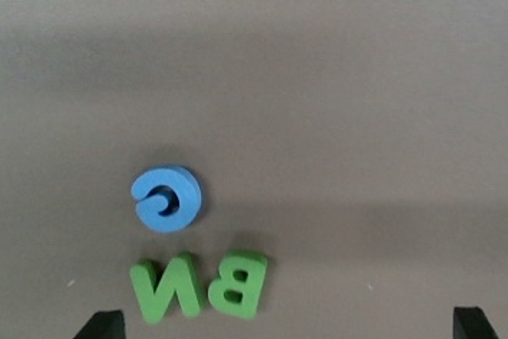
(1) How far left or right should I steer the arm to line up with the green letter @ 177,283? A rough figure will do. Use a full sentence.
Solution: The lateral shift required before the jaws line up with the green letter @ 177,283 is 0.06 m to the left.
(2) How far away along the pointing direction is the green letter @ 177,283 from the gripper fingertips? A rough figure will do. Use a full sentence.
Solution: Looking down the gripper's axis, the fingertips are behind the green letter @ 177,283 by 0.10 m.
